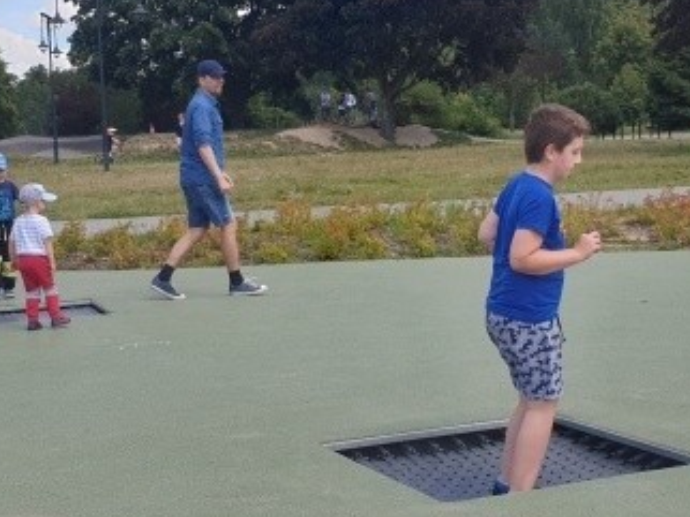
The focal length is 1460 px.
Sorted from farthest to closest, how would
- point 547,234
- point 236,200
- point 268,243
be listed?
point 236,200 > point 268,243 > point 547,234

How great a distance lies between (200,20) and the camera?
62.5 m

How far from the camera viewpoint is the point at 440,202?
65.9 ft

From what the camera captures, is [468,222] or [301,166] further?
[301,166]

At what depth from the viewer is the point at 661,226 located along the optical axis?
1487 centimetres

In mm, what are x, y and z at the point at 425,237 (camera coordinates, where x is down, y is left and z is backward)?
(-215, -809, -14656)

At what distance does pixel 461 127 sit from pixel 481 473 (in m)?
62.2

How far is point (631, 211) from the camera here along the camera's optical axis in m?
16.3

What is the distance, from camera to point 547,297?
5007mm

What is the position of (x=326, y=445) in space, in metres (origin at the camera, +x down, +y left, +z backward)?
(0.77, 0.07, -6.08)

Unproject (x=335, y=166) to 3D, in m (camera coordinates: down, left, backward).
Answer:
(-2.46, 0.25, -38.96)

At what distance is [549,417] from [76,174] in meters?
34.4

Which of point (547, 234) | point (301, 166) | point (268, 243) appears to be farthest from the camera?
point (301, 166)

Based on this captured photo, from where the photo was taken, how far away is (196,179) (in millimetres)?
11092

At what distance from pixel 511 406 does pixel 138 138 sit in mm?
52530

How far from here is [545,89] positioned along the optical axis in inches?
2894

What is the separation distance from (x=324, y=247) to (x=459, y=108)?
53892 mm

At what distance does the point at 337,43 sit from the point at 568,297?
46.8 metres

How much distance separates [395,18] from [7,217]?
44801mm

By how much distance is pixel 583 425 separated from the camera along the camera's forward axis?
6.28 metres

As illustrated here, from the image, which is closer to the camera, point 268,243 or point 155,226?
point 268,243

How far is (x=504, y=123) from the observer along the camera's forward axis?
77257 millimetres
